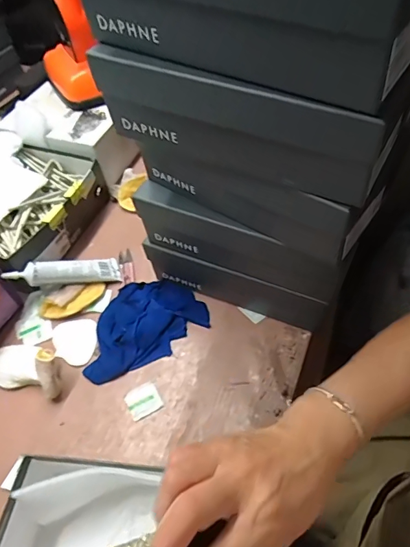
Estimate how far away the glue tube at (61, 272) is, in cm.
68.3
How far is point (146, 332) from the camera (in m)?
0.648
